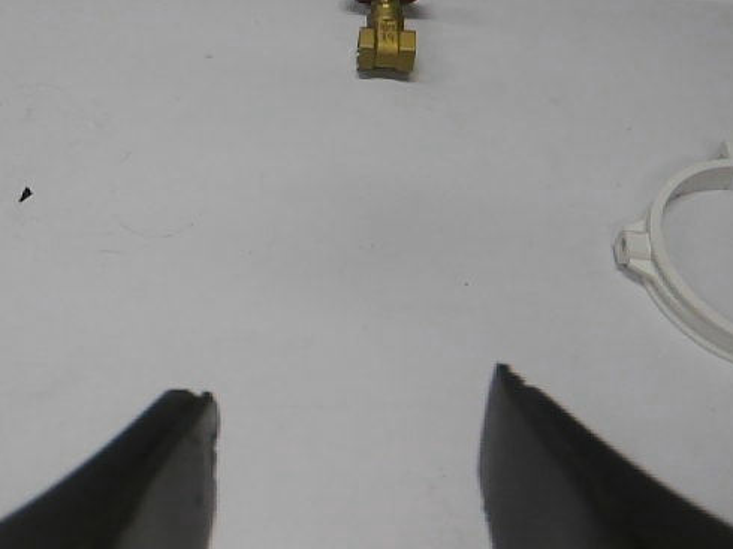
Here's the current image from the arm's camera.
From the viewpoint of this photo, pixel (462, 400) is 34.1 cm away.
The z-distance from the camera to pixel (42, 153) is 38.9 cm.
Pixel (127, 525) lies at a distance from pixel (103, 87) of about 38.6 cm.
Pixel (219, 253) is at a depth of 36.8 cm.
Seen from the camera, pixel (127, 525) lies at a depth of 7.9 cm.
